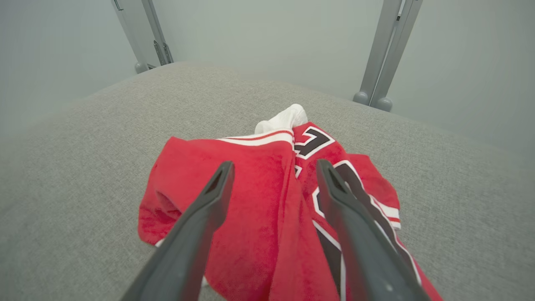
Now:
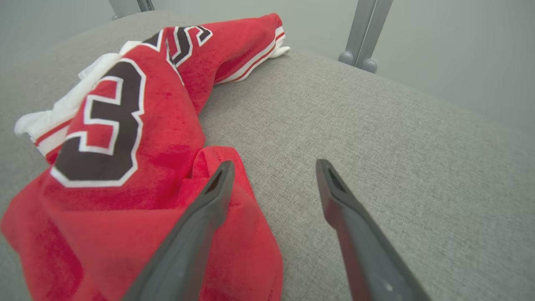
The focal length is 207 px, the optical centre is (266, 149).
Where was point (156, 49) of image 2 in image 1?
moved
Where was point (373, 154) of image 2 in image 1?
[439, 204]
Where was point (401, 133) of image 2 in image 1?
[458, 181]
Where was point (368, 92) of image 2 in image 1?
[411, 138]
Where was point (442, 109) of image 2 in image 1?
[484, 152]
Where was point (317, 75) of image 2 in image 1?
[358, 123]
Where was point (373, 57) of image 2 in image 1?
[387, 96]
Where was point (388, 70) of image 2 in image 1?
[403, 108]
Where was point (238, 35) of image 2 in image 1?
moved
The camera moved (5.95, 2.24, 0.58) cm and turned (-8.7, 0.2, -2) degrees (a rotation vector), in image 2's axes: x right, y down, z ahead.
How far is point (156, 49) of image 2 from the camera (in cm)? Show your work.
In image 1: it moved, so can't triangulate
Depth by eye ≈ 14.1 cm
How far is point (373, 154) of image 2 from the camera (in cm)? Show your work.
In image 1: (439, 204)
Lens distortion: too large to triangulate
Depth by eye ≈ 17.9 cm
